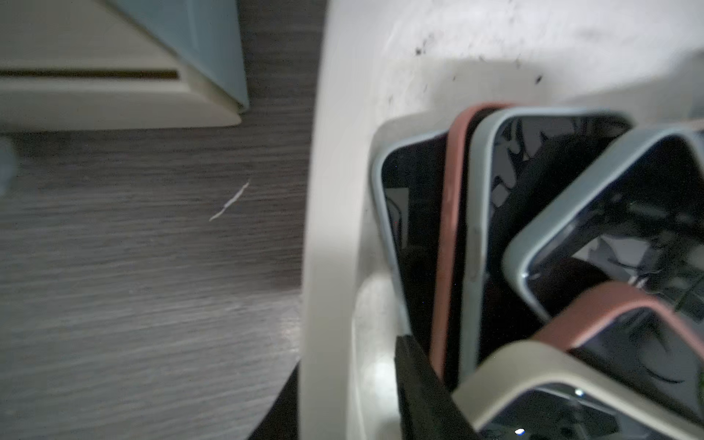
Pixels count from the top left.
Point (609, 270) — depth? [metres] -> 0.082 m
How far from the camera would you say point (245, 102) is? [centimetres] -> 9.6 cm
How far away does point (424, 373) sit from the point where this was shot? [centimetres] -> 7.4 cm
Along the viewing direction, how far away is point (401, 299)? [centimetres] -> 9.9 cm
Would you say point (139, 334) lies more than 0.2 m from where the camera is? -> No
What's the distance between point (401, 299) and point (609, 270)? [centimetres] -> 7.1 cm
